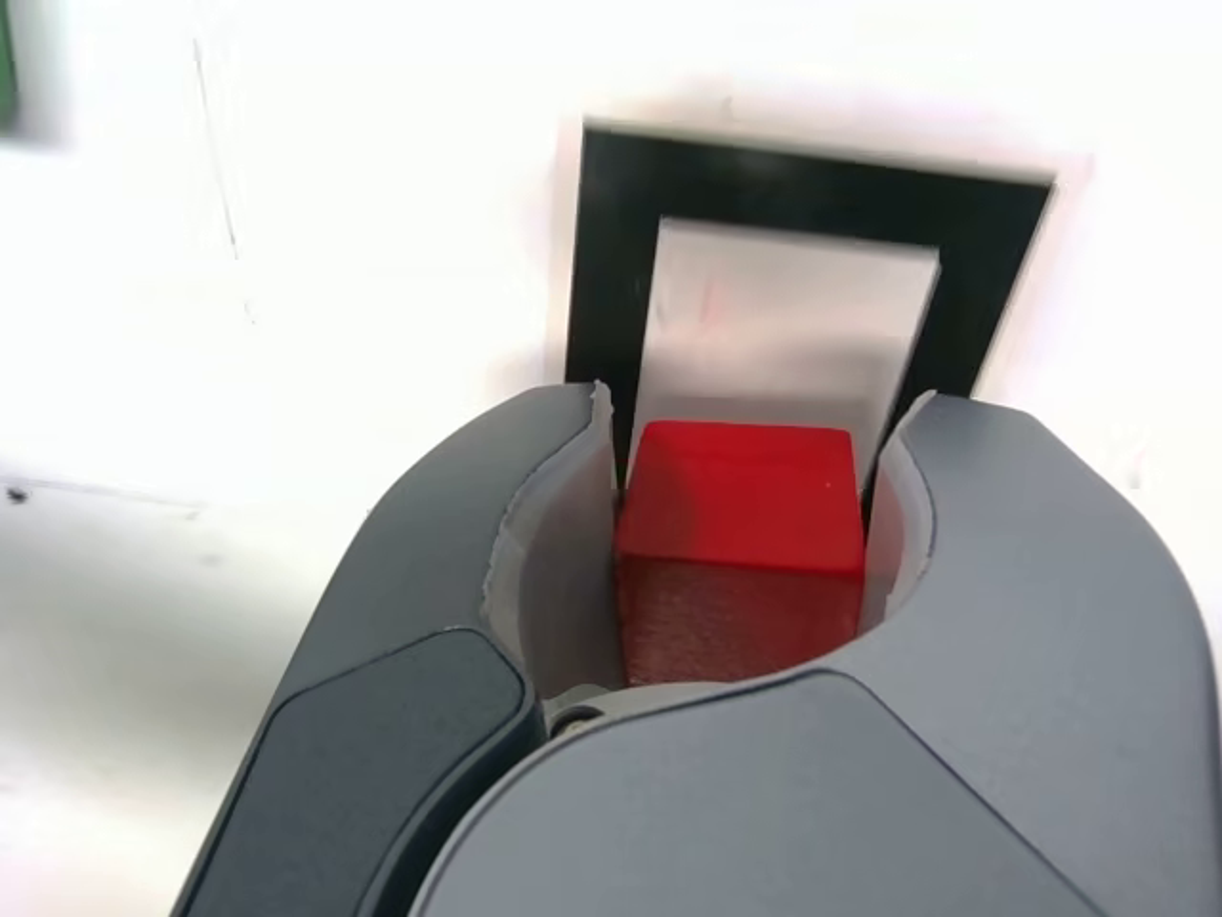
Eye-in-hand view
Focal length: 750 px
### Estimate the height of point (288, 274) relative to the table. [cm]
It's 0.0 cm up.

